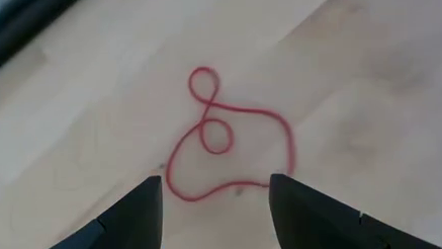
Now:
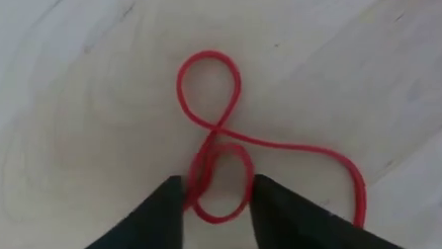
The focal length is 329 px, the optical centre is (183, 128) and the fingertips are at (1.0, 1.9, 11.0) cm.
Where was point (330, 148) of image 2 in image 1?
[269, 110]
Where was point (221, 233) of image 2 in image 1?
[218, 161]
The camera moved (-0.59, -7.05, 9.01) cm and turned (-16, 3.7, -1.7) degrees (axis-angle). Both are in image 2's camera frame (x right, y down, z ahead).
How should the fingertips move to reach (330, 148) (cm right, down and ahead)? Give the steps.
In image 1: (269, 110)
Lens distortion: small
Without the rotation = (269, 110) rotated by (16, -3.7, 1.7) degrees = (253, 17)
Parallax in y = 17 - 148 = -131 px
Pixels from centre = 17 - 128 = -111 px
Depth = (focal length * move down - pixels from centre * move ahead) / parallax = (329 * (-7.05) - (-111) * 9.01) / (-131) = (-2319.45 - (-1000.11)) / (-131) = -1319.34 / (-131) = 10.1 cm
Right of the camera = (x - centre x) * depth / focal length = (330 - 183) * 10.1 / 329 = 4.5 cm
Down from the camera = (y - centre y) * depth / focal length = (148 - 128) * 10.1 / 329 = 0.6 cm
Offset = (right, down, depth) - fingertips = (4.5, 0.6, 10.1) - (1.0, 1.9, 11.0) = (3.5, -1.3, -0.9) cm
Between the fingers? maybe
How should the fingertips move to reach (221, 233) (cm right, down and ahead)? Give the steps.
In image 1: (218, 161)
Lens distortion: small
Without the rotation = (218, 161) rotated by (16, -3.7, 1.7) degrees = (197, 69)
Parallax in y = 69 - 233 = -164 px
Pixels from centre = 69 - 128 = -59 px
Depth = (focal length * move down - pixels from centre * move ahead) / parallax = (329 * (-7.05) - (-59) * 9.01) / (-164) = (-2319.45 - (-531.59)) / (-164) = -1787.86 / (-164) = 10.9 cm
Right of the camera = (x - centre x) * depth / focal length = (221 - 183) * 10.9 / 329 = 1.3 cm
Down from the camera = (y - centre y) * depth / focal length = (233 - 128) * 10.9 / 329 = 3.5 cm
Offset = (right, down, depth) - fingertips = (1.3, 3.5, 10.9) - (1.0, 1.9, 11.0) = (0.3, 1.6, -0.1) cm
Between the fingers? maybe
